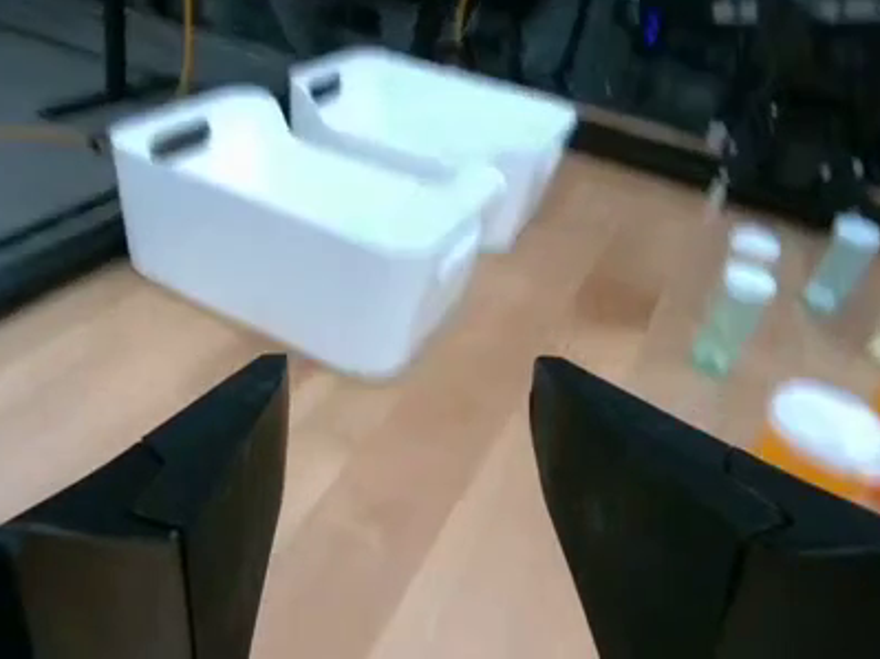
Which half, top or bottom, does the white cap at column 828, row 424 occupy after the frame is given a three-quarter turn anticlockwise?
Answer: bottom
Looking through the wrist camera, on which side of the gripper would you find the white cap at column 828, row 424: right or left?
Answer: right
